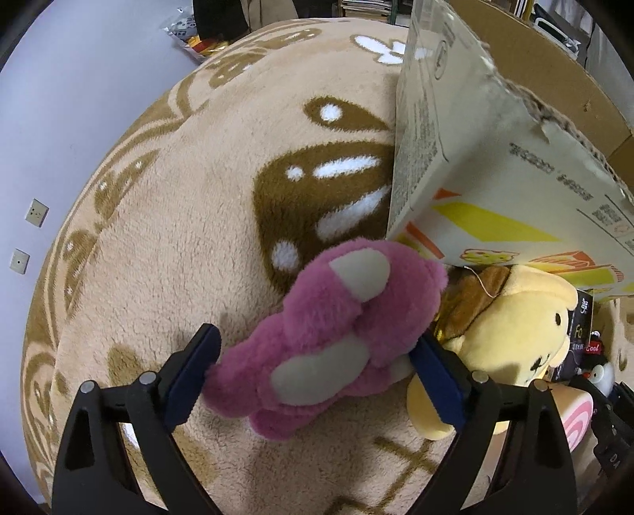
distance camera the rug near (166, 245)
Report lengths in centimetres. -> 14.0
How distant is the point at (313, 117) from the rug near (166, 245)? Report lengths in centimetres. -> 13.6
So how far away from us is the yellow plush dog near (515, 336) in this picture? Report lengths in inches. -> 2.9
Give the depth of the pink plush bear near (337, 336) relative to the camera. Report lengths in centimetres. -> 8.0
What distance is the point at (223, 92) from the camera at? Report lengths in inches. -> 6.9
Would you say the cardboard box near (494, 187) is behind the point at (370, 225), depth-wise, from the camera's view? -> No
